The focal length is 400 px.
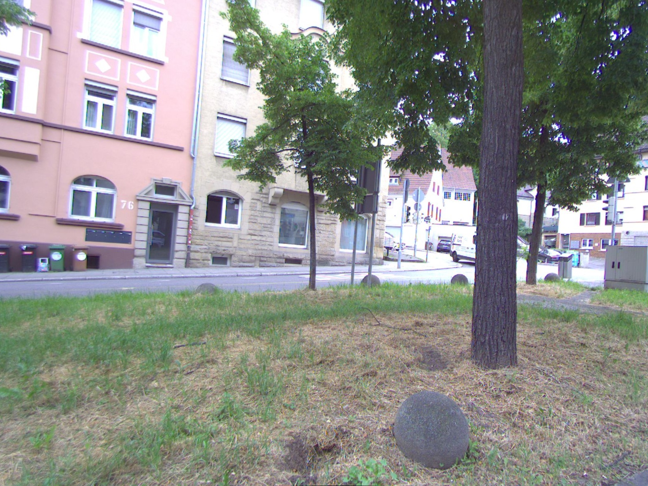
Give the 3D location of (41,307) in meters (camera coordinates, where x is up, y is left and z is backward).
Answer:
(-0.92, 4.20, -6.13)

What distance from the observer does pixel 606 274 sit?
40.3 ft

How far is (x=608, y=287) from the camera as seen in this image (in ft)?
34.7

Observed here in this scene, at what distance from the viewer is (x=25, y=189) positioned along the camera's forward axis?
14.5 m

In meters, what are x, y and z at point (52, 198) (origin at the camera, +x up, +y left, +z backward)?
(1.56, 9.84, -14.92)

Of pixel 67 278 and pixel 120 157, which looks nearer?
pixel 67 278

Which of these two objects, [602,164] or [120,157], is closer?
[602,164]

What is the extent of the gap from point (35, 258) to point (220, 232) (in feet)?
21.3

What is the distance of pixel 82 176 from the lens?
622 inches

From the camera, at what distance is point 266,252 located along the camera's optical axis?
18.6 meters

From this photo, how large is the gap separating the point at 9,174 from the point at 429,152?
15.1m

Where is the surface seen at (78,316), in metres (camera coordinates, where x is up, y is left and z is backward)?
(-0.98, 3.36, -5.62)

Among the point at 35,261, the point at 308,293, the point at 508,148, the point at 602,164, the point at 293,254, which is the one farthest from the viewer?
the point at 293,254

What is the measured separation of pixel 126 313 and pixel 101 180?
16032 mm

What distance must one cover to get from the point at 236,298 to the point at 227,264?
11.0m

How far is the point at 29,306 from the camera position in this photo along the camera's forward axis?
604 centimetres

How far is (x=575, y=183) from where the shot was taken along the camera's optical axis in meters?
10.2

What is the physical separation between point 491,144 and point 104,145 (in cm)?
1555

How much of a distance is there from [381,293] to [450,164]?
2975 millimetres

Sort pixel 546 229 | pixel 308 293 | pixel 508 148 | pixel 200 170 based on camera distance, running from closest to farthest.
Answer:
pixel 508 148 < pixel 308 293 < pixel 200 170 < pixel 546 229

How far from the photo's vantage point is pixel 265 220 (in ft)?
60.9

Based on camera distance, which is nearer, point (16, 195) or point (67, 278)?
point (67, 278)

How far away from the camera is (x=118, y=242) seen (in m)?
15.9
